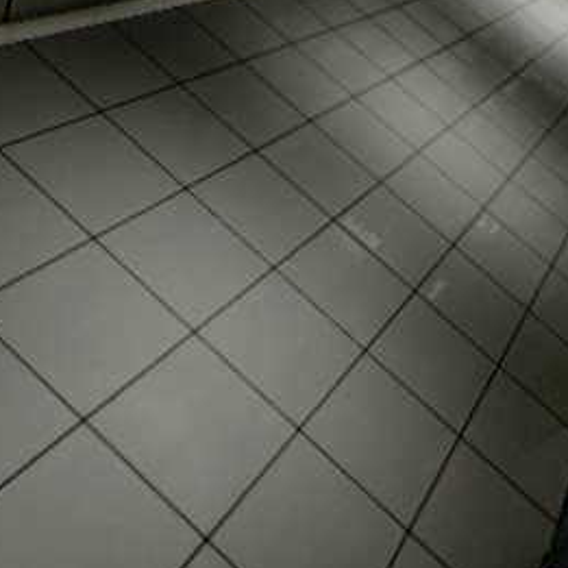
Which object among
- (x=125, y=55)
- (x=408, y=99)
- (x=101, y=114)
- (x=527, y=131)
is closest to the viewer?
(x=101, y=114)

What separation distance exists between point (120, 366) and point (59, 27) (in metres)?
1.73

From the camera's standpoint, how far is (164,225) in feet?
9.13

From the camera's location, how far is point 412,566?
7.68 ft

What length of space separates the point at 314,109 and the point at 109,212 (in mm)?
1478

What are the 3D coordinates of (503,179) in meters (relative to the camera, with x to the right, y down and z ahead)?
(1.39, -0.66, 4.18)

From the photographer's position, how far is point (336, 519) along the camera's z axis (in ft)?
7.65

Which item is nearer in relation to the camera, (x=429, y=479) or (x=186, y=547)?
(x=186, y=547)

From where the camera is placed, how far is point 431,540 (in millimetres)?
2430

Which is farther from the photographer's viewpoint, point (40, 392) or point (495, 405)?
point (495, 405)

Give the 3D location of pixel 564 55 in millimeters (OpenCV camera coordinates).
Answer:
(2679, -2179, 6167)

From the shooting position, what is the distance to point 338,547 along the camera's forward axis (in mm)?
2278

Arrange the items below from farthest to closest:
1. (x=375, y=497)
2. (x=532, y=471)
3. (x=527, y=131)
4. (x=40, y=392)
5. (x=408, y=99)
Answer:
1. (x=527, y=131)
2. (x=408, y=99)
3. (x=532, y=471)
4. (x=375, y=497)
5. (x=40, y=392)

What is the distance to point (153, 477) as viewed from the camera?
218cm

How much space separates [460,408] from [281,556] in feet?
3.38

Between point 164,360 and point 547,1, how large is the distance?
6.55 metres

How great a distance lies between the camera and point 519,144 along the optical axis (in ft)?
15.0

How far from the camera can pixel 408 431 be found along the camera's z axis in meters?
2.67

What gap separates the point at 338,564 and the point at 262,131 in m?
2.02

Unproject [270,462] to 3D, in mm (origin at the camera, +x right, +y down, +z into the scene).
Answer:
(-26, 569, 2361)

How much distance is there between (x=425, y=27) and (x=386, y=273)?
9.20 ft

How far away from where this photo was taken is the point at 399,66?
450cm
